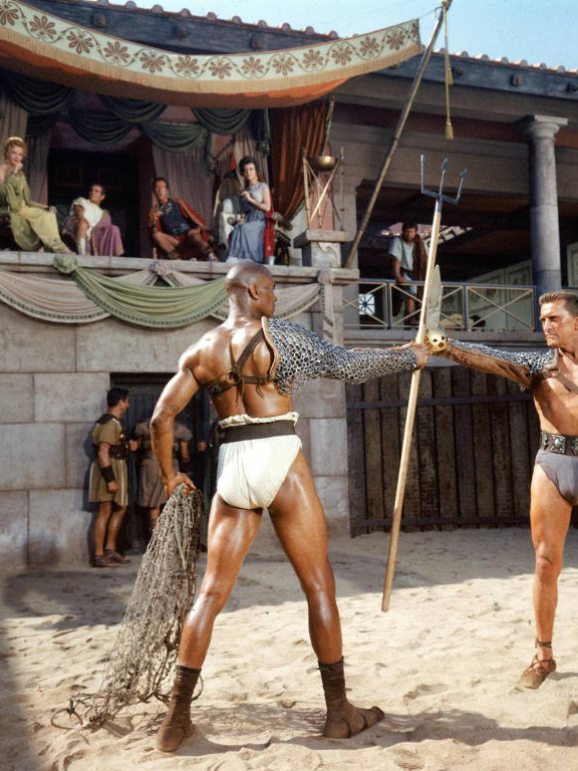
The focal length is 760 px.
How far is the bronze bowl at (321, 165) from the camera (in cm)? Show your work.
Opposite edges: (308, 164), (338, 161)
Physical size ≈ 35.0 cm
Size in pixels = √((338 - 308)² + (164 - 161)²) = 30 px
Distance from the camera = focal length · physical size / size in pixels = 760 · 35.0 / 30 = 886.7 cm
